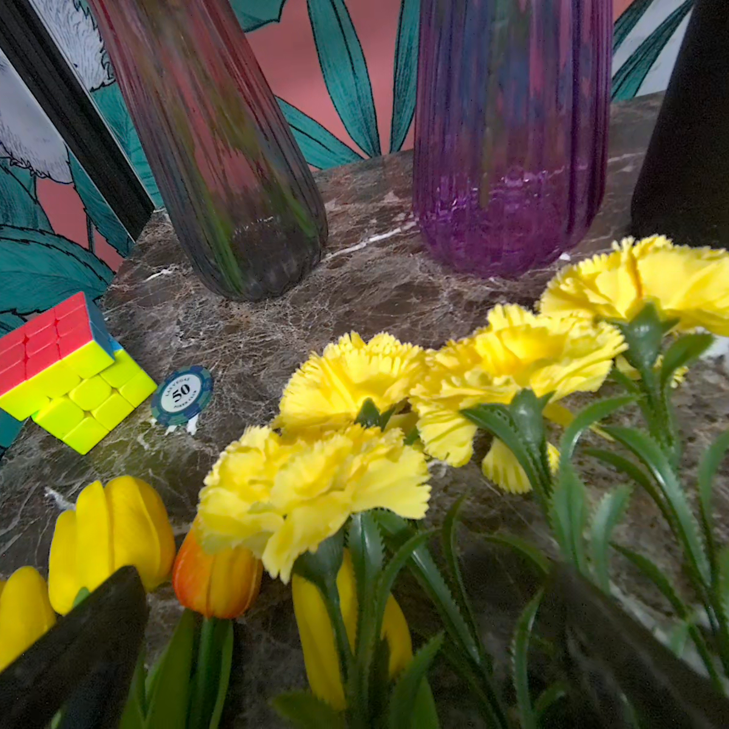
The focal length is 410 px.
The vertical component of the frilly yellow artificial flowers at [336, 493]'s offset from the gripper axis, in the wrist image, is 8 millimeters up.
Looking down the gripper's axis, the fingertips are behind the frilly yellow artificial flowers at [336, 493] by 19 millimeters.
